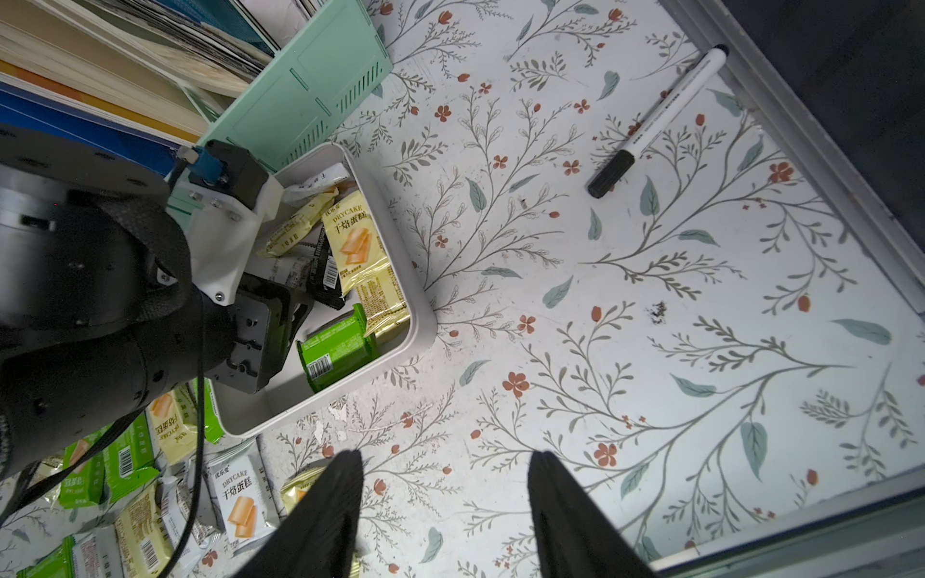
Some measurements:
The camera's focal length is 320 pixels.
Scanning the photo bottom row first and moving up, which gets encountered later, the yellow packet at [300, 223] or the green packet at [335, 352]?
(A) the yellow packet (B) the green packet
(A) the yellow packet
In OpenGL-style texture coordinates with v = 0 at the bottom of the image, which has the greater v, the green packet at [335, 352] or the yellow packet at [300, 223]?
(A) the green packet (B) the yellow packet
(B) the yellow packet
